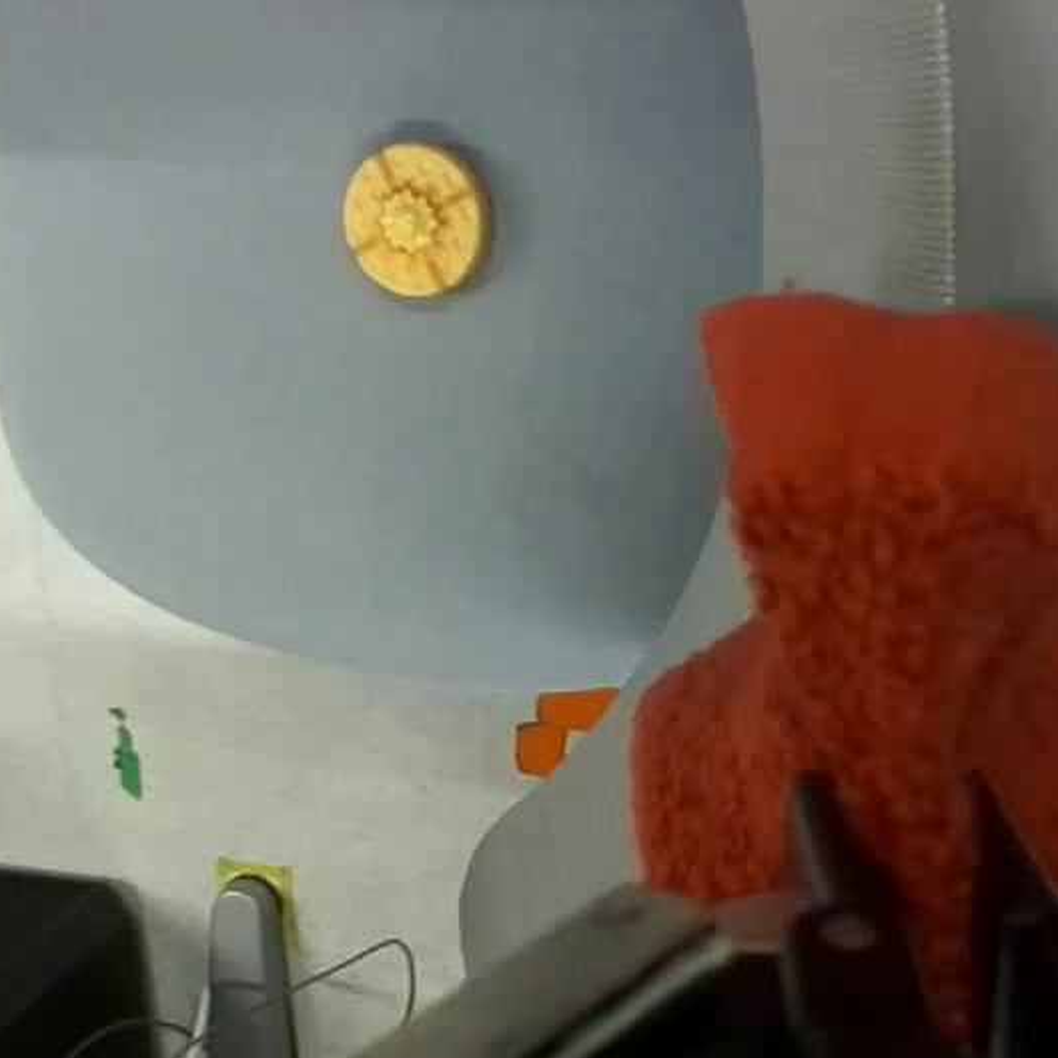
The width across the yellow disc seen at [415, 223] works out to 73 mm.
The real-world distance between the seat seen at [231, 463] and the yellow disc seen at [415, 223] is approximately 173 mm.
